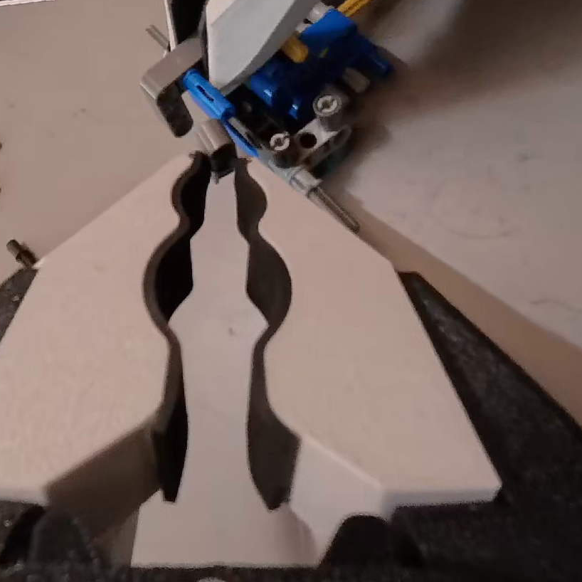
Query: Is the point at x=316, y=240 set back farther from the camera than the point at x=367, y=134?
1) No 2) Yes
Result: 1
Query: Say the depth of the point at x=10, y=387.
1) 7.3 cm 2) 12.2 cm
Result: 1
Query: Determine whether the point at x=73, y=304 or the point at x=444, y=115 is closer to the camera.
1) the point at x=73, y=304 2) the point at x=444, y=115
Result: 1
Query: Does the camera see the point at x=281, y=230 at a greater distance than the point at x=15, y=200?
1) No 2) Yes
Result: 1
